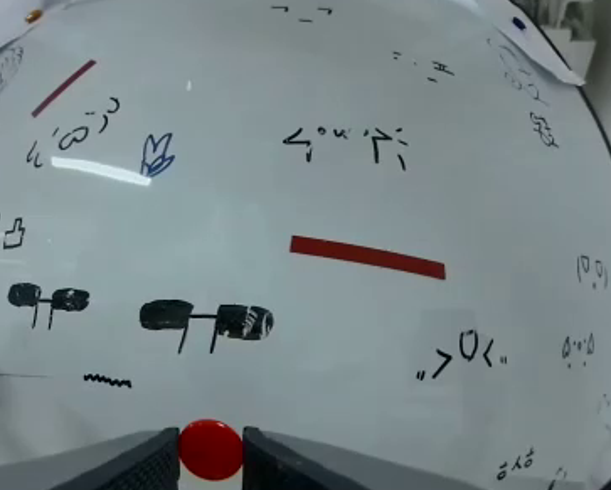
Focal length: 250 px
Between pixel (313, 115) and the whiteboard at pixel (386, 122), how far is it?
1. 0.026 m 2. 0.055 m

2

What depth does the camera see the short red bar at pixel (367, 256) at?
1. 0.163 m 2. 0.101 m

1

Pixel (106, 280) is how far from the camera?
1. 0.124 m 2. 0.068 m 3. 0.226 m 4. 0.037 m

1

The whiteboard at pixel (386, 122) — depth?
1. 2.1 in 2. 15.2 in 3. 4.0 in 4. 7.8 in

4

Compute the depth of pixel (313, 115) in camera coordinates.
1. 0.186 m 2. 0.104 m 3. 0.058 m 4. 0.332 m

1

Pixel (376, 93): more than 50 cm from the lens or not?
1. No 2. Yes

1

